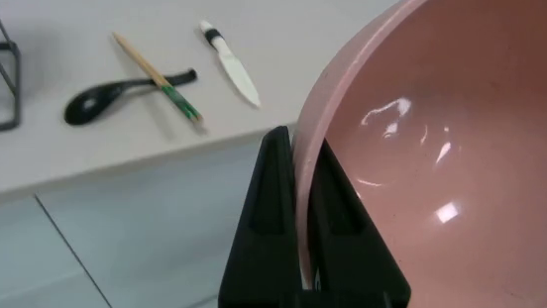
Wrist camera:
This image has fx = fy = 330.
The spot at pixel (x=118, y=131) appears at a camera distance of 14.2 in.
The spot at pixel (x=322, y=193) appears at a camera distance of 3.5 in.
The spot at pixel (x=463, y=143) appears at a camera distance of 6.2 in.
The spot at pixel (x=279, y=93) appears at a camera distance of 18.1 in.
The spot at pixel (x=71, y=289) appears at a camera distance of 19.7 in.
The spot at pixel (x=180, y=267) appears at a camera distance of 24.9 in.
